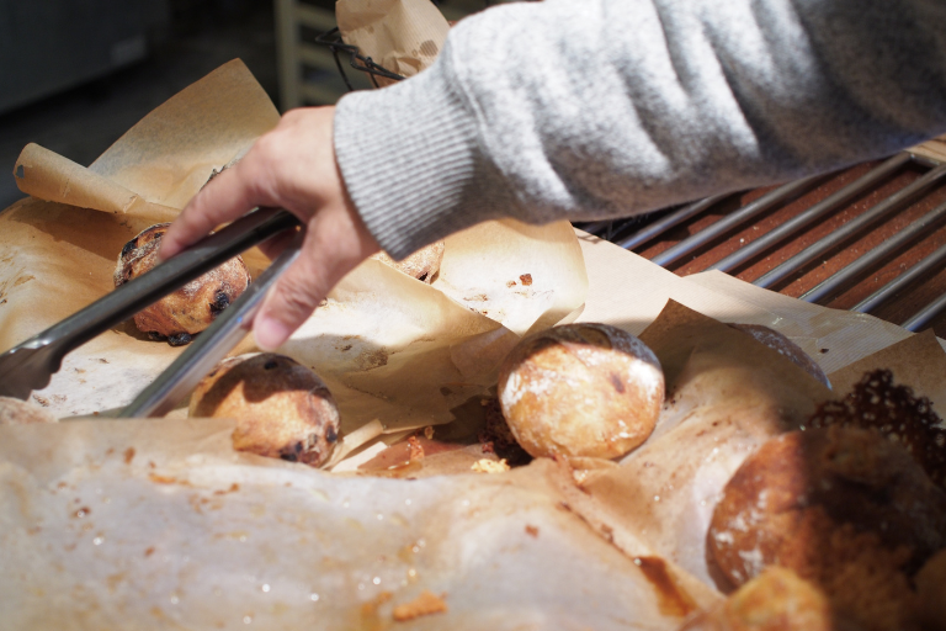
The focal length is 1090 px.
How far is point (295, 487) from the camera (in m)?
0.642
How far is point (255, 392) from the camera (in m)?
0.700
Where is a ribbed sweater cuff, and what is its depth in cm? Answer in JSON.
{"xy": [408, 159], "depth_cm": 62.5}
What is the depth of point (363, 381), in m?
0.833
